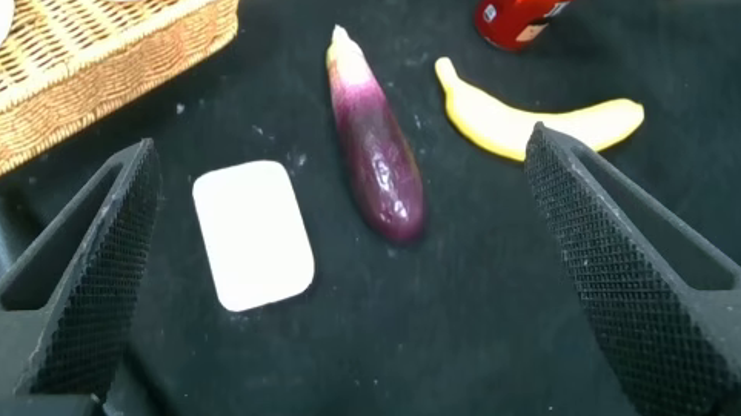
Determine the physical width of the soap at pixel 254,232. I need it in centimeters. 6.1 cm
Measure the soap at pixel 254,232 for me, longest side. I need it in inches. 3.4 in
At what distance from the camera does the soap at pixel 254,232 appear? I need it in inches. 11.7 in
